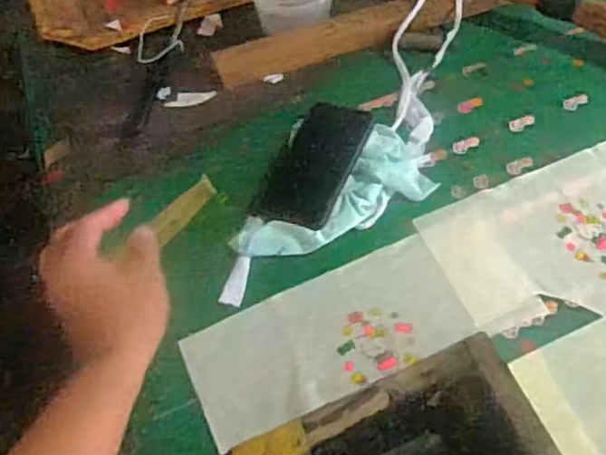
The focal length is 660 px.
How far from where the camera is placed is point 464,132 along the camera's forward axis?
0.752 meters

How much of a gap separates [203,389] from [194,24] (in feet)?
1.641

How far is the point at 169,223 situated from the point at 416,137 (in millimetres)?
287

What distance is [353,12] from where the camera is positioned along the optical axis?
2.747 feet

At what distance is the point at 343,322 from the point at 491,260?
6.37 inches

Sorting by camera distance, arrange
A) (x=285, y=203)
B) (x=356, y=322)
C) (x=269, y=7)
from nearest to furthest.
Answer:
(x=356, y=322), (x=285, y=203), (x=269, y=7)

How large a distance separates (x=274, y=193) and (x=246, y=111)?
0.128 m

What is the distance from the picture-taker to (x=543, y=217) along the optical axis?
0.683 metres

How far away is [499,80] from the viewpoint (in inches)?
31.24

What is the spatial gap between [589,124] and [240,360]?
473 millimetres

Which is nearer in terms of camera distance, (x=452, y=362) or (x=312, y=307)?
(x=452, y=362)

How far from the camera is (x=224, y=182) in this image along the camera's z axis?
2.389 feet

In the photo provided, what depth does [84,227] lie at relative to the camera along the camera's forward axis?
0.582 m

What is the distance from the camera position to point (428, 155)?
0.729m

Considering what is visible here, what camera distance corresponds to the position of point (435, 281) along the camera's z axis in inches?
25.89

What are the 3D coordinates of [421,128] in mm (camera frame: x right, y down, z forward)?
(139, -117, 752)

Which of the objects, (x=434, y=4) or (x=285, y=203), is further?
(x=434, y=4)

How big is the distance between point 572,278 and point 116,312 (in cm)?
42.1

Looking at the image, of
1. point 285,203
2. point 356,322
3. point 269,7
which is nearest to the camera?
point 356,322

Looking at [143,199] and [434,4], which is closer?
[143,199]

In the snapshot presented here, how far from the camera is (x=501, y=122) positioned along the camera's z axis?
2.494ft

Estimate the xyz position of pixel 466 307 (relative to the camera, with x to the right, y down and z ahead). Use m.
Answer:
(0.156, 0.073, 0.640)

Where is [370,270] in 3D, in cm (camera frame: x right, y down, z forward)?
(6.8, 4.0, 66.9)
